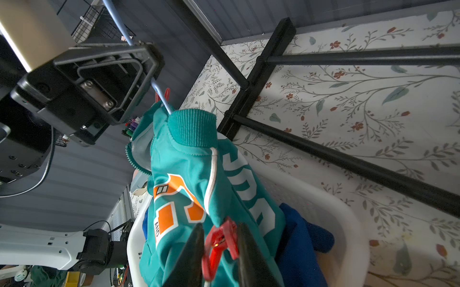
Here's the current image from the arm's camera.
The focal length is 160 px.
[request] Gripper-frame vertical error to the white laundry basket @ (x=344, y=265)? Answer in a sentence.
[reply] Shift 5.0 centimetres down to line up.
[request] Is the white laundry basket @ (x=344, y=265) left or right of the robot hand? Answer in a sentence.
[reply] For the white laundry basket @ (x=344, y=265), it's right.
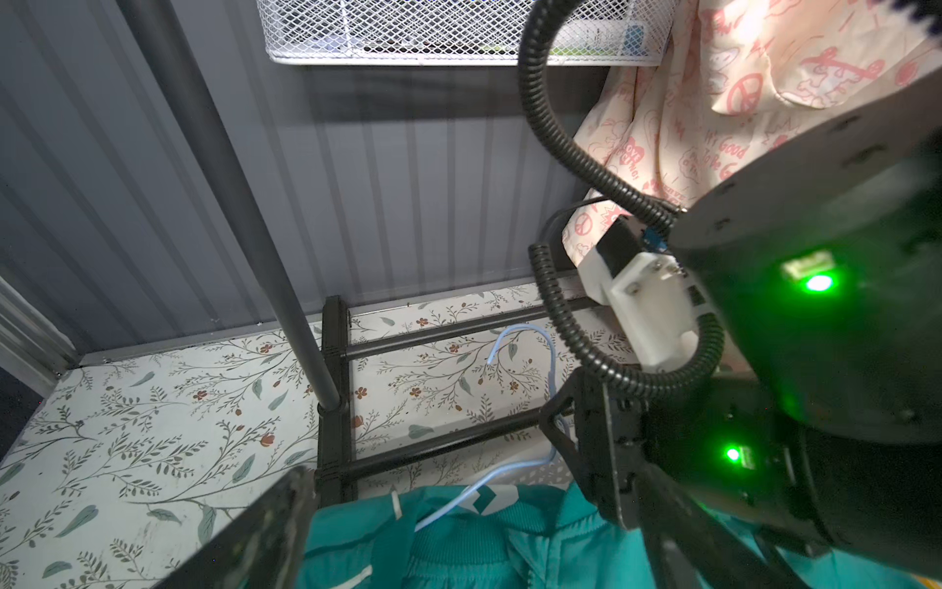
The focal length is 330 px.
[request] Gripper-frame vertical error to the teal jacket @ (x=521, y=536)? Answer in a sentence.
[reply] Shift 12.4 centimetres down to line up.
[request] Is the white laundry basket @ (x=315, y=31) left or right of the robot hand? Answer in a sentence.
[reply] For the white laundry basket @ (x=315, y=31), it's left.
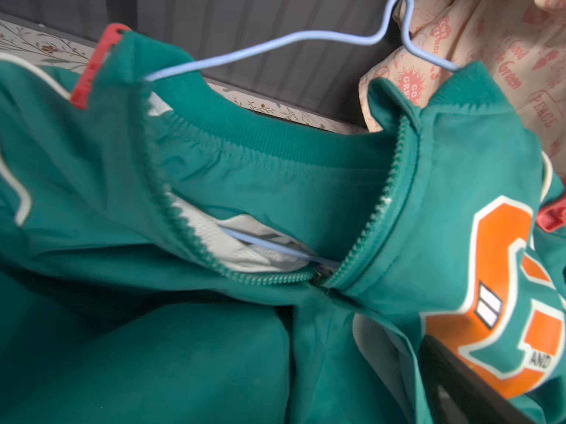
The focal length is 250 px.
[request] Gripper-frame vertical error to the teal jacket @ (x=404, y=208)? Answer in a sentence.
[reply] Shift 4.7 centimetres up to line up.
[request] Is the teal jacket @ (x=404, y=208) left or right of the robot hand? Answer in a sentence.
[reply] For the teal jacket @ (x=404, y=208), it's right.
